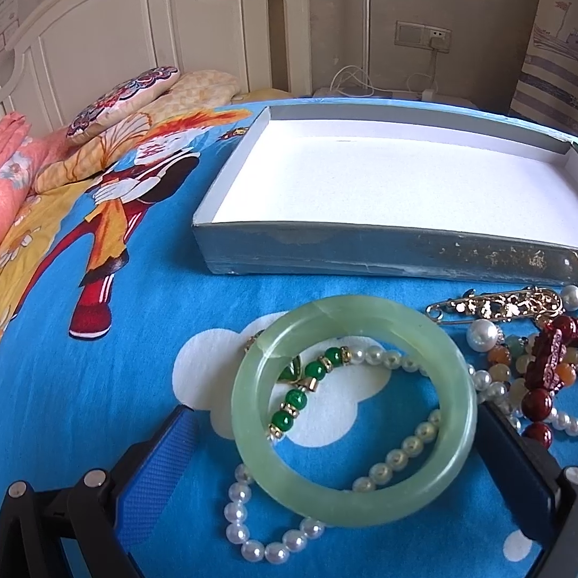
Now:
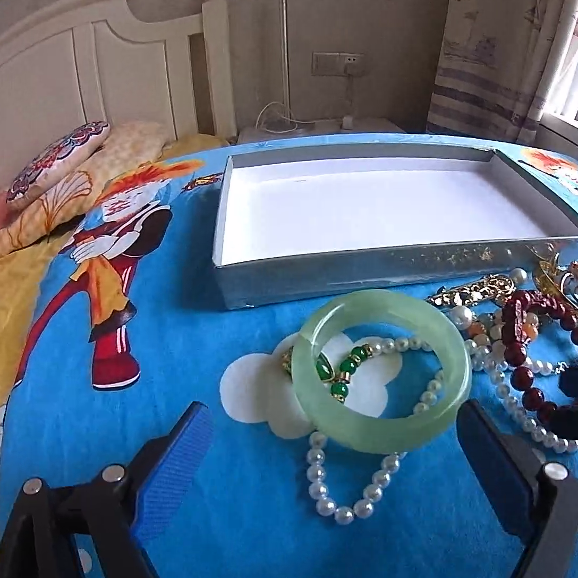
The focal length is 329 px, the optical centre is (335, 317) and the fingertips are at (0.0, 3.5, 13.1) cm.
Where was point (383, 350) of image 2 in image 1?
[366, 359]
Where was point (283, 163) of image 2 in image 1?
[328, 120]
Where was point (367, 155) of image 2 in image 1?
[427, 124]
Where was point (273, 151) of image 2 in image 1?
[318, 106]
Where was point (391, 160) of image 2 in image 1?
[454, 133]
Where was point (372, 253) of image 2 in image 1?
[396, 232]
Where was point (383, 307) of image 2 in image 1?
[375, 320]
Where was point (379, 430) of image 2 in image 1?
[306, 494]
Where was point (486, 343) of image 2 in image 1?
[504, 379]
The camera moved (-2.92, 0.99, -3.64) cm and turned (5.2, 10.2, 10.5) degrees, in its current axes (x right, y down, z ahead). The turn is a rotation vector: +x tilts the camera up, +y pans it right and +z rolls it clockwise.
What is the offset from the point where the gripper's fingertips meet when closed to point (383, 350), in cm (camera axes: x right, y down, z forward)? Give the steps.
In image 1: (366, 359)
Lens distortion: small
With the camera's turn undone = (366, 359) rotated by (-5.2, -10.2, -10.5) degrees = (318, 388)
Shift in x = 318 - 383 = -65 px
Pixels from centre = 318 - 335 = -17 px
Depth = (focal length * move right - pixels from centre * move ahead) / shift = (329 * (-2.92) - (-17) * (-3.64)) / (-65) = (-960.68 - 61.88) / (-65) = -1022.56 / (-65) = 15.7 cm
Right of the camera = (x - centre x) * depth / focal length = (383 - 335) * 15.7 / 329 = 2.3 cm
Down from the camera = (y - centre y) * depth / focal length = (350 - 317) * 15.7 / 329 = 1.6 cm
Offset = (right, down, depth) - fingertips = (2.3, 1.6, 15.7) - (0.0, 3.5, 13.1) = (2.3, -1.9, 2.6) cm
Between the fingers? no
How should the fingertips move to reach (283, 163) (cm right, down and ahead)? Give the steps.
In image 1: (328, 120)
Lens distortion: large, but it mostly cancels out here
With the camera's turn undone = (328, 120) rotated by (-5.2, -10.2, -10.5) degrees = (238, 163)
Shift in x = 238 - 283 = -45 px
Pixels from centre = 238 - 335 = -97 px
Depth = (focal length * move right - pixels from centre * move ahead) / shift = (329 * (-2.92) - (-97) * (-3.64)) / (-45) = (-960.68 - 353.08) / (-45) = -1313.76 / (-45) = 29.2 cm
Right of the camera ≈ -5.0 cm
Down from the camera ≈ -15.0 cm
Offset = (right, down, depth) - fingertips = (-5.0, -15.0, 29.2) - (0.0, 3.5, 13.1) = (-5.0, -18.5, 16.1) cm
Between the fingers? no
